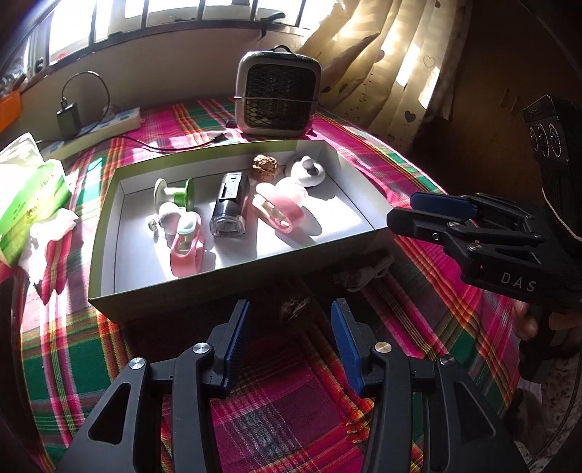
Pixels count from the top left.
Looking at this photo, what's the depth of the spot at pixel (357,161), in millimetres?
310 millimetres.
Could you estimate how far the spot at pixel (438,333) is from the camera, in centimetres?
15.3 centimetres.
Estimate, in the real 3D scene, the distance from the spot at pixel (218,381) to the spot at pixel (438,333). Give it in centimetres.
17.8 centimetres.
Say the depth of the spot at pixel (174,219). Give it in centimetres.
15.4 centimetres.
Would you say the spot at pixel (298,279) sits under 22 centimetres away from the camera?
Yes.
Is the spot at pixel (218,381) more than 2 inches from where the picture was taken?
Yes.
